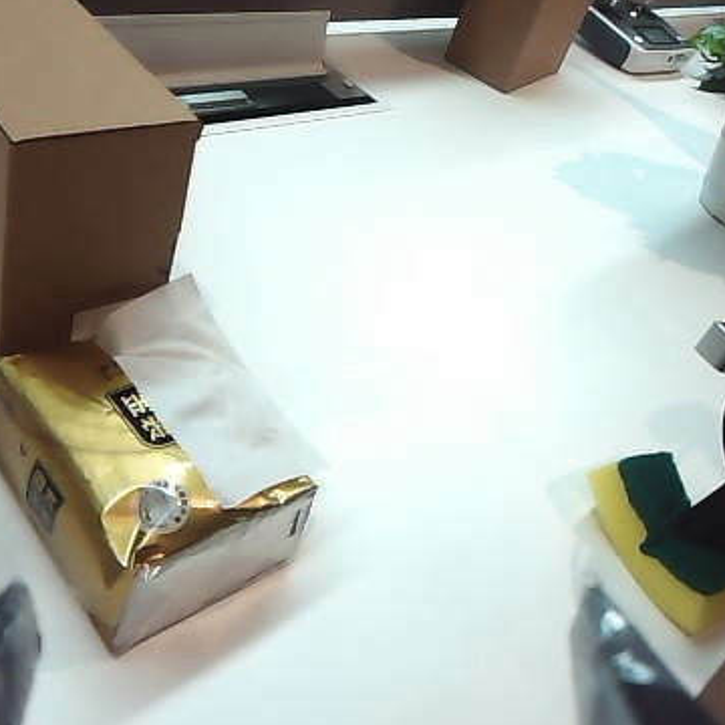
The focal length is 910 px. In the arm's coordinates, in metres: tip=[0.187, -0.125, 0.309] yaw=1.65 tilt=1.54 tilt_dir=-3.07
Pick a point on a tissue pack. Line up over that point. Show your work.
Tissue pack: pixel (135, 530)
Spot straight below the gripper: below the picture
Error right in the picture ≈ -0.044 m
Error up in the picture ≈ 0.204 m
Picture right, in the arm's axes = (cos(yaw), sin(yaw)) = (cos(1.65), sin(1.65)) = (-0.079, 0.997)
Picture up, in the arm's axes = (-sin(yaw), cos(yaw)) = (-0.997, -0.079)
Move = error right × picture right + error up × picture up = -0.044 × (-0.079, 0.997) + 0.204 × (-0.997, -0.079) = (-0.200, -0.060) m
Target = tip + move = (0.187, -0.125) + (-0.200, -0.060) = (-0.013, -0.185) m
Distance to move = √((-0.200)² + (-0.060)²) = 0.209 m
Lined up before the move (within 0.02 m)? 0.209 ≥ 0.02, so no
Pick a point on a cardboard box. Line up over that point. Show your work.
Cardboard box: pixel (15, 154)
Spot straight below the gripper: below the picture
Error right in the picture ≈ -0.126 m
Error up in the picture ≈ 0.280 m
Picture right, in the arm's axes = (cos(yaw), sin(yaw)) = (cos(1.65), sin(1.65)) = (-0.079, 0.997)
Picture up, in the arm's axes = (-sin(yaw), cos(yaw)) = (-0.997, -0.079)
Move = error right × picture right + error up × picture up = -0.126 × (-0.079, 0.997) + 0.280 × (-0.997, -0.079) = (-0.269, -0.148) m
Target = tip + move = (0.187, -0.125) + (-0.269, -0.148) = (-0.082, -0.273) m
Distance to move = √((-0.269)² + (-0.148)²) = 0.307 m
Lined up before the move (within 0.02 m)? 0.307 ≥ 0.02, so no
